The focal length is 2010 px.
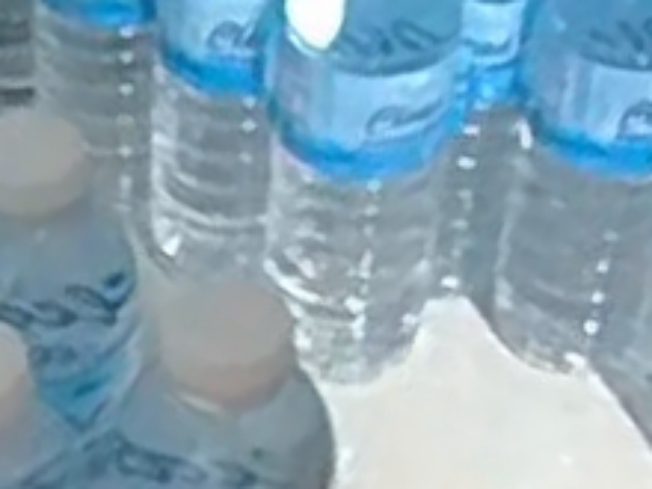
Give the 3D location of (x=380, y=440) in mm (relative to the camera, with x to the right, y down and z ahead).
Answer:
(20, 70, 726)

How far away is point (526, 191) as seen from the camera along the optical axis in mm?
749

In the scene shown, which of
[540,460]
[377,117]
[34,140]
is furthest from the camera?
[540,460]

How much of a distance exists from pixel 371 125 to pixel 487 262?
0.124 metres

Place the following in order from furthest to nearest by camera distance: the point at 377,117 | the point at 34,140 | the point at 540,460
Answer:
the point at 540,460 > the point at 377,117 > the point at 34,140

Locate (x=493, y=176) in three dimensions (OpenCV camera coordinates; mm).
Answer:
(63, -26, 753)

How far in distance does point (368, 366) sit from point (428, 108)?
130mm

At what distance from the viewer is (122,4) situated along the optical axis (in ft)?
2.417

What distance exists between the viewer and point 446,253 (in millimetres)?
781

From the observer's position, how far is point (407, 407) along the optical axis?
0.743 meters

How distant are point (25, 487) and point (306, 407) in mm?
73

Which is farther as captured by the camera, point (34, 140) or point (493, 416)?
point (493, 416)

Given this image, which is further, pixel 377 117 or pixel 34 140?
pixel 377 117

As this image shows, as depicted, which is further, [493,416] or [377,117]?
[493,416]

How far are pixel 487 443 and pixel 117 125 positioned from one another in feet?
0.613

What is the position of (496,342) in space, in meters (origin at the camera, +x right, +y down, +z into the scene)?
(0.065, 0.037, 0.772)

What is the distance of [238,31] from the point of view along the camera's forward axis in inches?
27.44

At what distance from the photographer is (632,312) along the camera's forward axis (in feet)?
2.446

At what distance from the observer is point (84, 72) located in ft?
2.510

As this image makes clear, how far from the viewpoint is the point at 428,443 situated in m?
0.732

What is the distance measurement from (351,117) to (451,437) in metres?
0.138

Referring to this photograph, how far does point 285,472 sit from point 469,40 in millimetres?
239

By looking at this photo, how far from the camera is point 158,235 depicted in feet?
2.575
